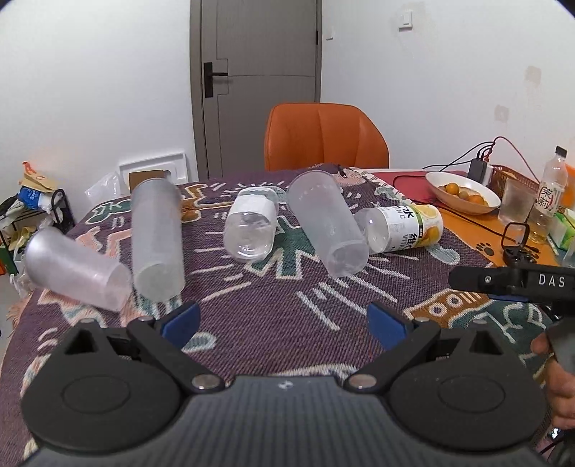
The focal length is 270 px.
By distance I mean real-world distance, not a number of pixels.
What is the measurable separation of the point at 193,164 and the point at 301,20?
1232 mm

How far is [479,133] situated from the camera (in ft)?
2.294

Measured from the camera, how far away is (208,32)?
1205mm

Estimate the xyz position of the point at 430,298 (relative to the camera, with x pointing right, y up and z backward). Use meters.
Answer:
(0.167, -0.068, -0.272)

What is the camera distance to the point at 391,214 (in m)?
0.321

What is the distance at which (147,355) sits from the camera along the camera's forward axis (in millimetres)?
71

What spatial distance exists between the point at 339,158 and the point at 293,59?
107.1 centimetres

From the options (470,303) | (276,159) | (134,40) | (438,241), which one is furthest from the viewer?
(134,40)

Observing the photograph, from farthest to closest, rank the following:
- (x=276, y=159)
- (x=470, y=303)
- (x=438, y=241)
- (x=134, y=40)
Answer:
1. (x=134, y=40)
2. (x=276, y=159)
3. (x=438, y=241)
4. (x=470, y=303)

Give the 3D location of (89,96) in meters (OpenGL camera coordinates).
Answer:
(-1.202, 0.884, -1.132)

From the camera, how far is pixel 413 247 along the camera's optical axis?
34.0cm

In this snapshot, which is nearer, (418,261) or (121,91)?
(418,261)

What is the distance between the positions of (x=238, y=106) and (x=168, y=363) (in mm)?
1739

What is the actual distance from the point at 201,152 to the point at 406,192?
1408 millimetres

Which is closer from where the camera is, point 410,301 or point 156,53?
point 410,301

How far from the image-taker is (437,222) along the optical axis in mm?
331

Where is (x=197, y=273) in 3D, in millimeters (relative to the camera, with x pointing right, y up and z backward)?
(-107, -41, -313)

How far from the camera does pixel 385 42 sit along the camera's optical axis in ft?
3.163

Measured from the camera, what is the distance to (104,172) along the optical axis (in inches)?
55.92

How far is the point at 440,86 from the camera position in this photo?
0.794 metres

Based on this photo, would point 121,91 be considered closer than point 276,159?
No

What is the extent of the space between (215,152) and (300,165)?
0.999 meters

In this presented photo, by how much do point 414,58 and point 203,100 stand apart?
1210mm
